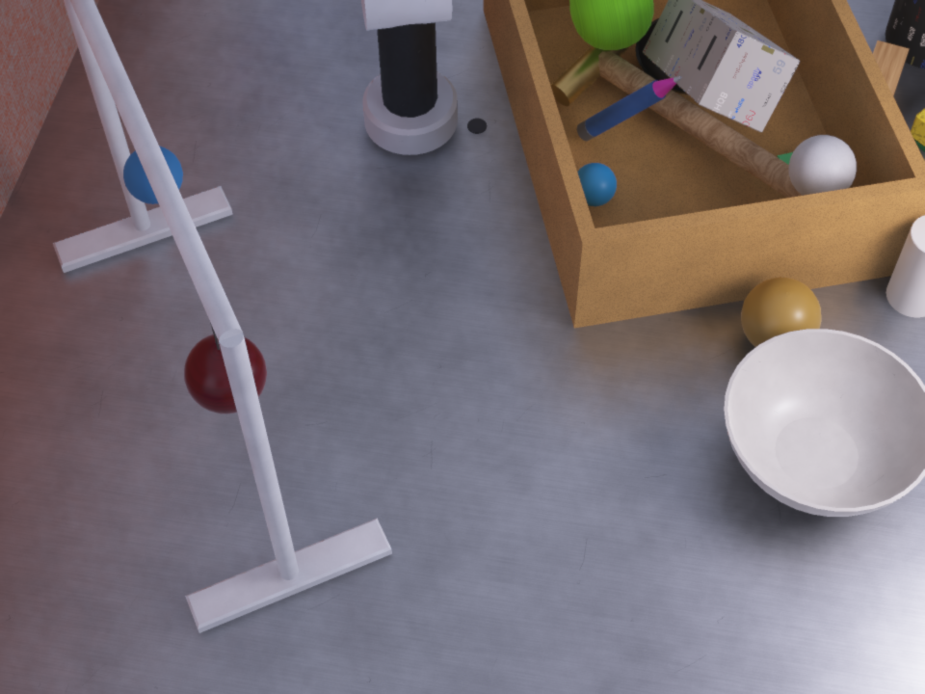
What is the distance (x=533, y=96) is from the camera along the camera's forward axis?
1284 millimetres

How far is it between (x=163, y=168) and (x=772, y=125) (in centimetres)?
68.4

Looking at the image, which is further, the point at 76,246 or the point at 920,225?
the point at 76,246

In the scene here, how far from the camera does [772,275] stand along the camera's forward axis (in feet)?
4.14

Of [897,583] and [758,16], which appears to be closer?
[897,583]

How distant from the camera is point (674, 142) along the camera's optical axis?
4.545 ft

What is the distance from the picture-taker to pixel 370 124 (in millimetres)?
1371

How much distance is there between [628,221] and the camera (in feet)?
4.37

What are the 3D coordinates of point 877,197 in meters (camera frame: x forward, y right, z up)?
(1.196, 0.340, 0.123)

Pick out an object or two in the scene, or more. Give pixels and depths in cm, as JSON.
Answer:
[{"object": "marker", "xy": [625, 108], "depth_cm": 132.7}, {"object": "ball", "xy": [597, 183], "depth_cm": 131.2}]

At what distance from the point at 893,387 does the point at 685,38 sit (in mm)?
367

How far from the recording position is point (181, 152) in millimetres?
1386

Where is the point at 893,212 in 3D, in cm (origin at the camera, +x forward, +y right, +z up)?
(121.9, 36.0, 11.2)

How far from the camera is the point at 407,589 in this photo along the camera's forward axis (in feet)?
3.73

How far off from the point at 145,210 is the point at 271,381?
0.665ft

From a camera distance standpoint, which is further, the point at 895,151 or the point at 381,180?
the point at 381,180

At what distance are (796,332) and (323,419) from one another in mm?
398

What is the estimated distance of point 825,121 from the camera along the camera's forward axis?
1387 millimetres
